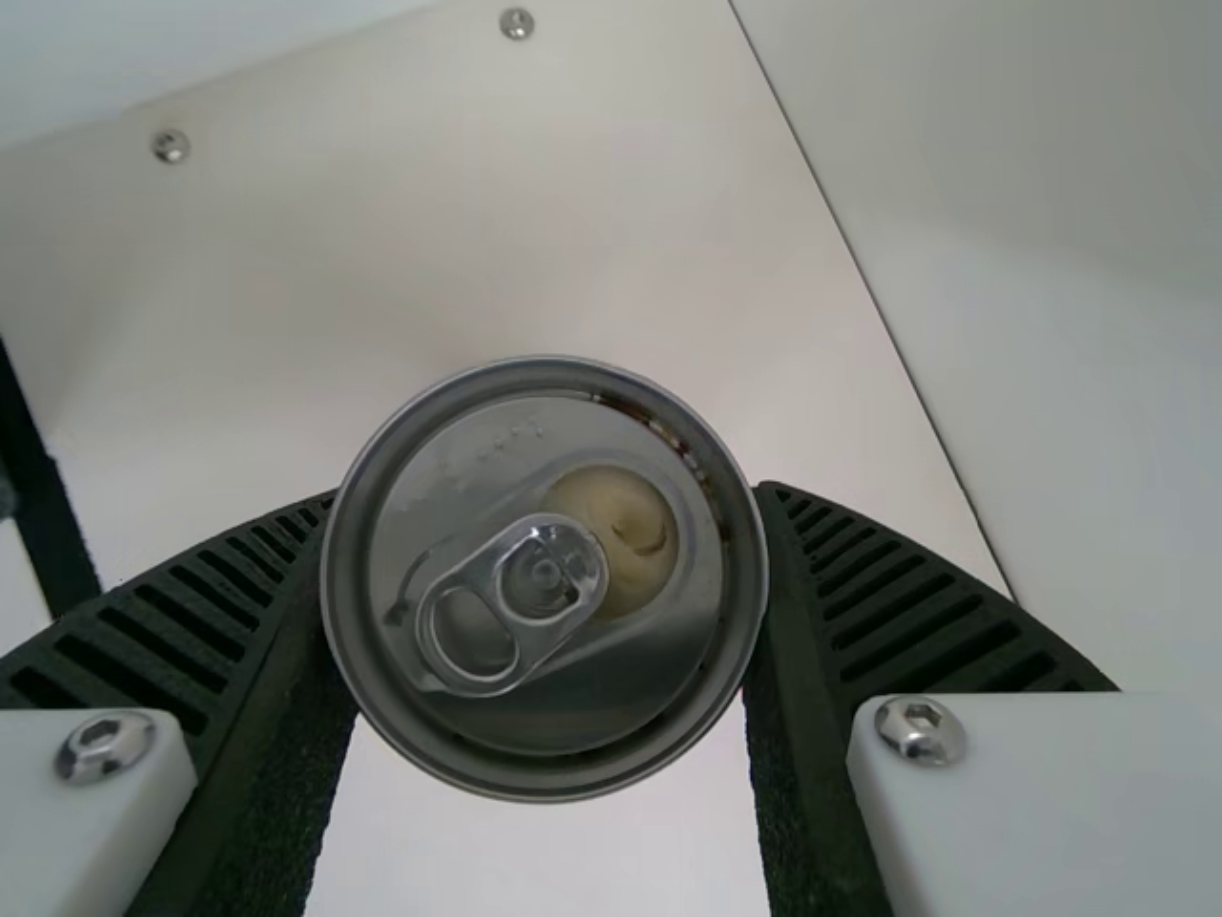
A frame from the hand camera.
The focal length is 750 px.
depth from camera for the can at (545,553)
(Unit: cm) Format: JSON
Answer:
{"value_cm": 8.9}
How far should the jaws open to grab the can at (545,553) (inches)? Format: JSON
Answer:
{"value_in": 2.1}
